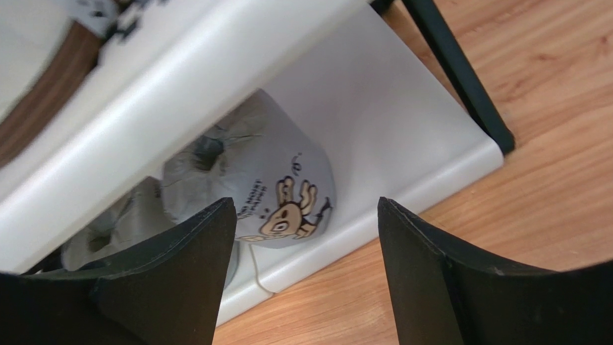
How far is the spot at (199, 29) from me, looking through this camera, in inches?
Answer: I'd say 3.8 in.
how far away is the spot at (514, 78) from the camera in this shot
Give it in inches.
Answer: 10.7 in from the camera.
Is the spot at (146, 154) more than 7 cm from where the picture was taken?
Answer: Yes.
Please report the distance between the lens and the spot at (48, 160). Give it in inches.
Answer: Around 4.5 in.
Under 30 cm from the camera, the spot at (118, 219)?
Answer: Yes.
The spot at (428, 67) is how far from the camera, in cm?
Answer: About 30.5 cm from the camera.
